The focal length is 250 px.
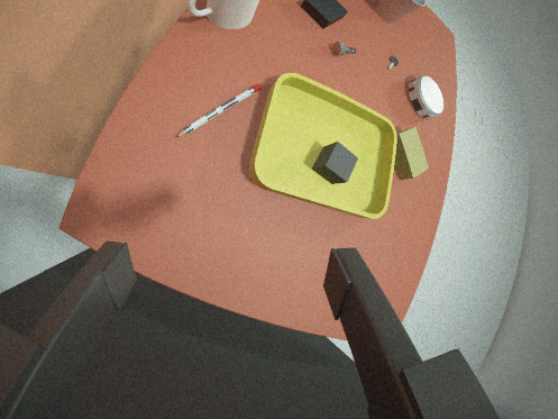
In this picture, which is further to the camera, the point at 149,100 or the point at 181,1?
the point at 181,1

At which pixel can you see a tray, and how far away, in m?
[304,138], 0.330 m

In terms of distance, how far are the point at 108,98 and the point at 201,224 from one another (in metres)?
0.659

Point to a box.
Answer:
(323, 9)

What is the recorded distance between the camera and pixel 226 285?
30.4cm

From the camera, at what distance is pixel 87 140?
60.7 cm

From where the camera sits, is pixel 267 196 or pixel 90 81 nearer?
pixel 267 196

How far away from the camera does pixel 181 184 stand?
280mm

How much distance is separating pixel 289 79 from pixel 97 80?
0.573 metres

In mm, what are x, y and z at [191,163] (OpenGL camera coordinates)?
(-105, 55, -283)

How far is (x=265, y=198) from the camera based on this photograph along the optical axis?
31.7cm

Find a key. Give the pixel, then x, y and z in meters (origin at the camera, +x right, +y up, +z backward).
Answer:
(393, 62), at (0.232, 0.277, -0.394)

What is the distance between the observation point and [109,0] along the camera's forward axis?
1.063ft

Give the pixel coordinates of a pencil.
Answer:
(219,109)

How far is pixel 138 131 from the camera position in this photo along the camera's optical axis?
10.17 inches

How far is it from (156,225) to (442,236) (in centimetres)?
208.9

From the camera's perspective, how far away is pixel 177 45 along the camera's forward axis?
0.874 feet

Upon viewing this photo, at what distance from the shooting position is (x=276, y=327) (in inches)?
21.27

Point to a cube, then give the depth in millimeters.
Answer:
(335, 163), 304 millimeters

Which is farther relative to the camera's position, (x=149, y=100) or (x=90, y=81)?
(x=90, y=81)

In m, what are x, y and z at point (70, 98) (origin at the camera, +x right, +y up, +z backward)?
(-0.506, 0.263, -0.412)

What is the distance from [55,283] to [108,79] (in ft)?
2.029

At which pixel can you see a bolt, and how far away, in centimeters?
[340,48], 32.9 centimeters
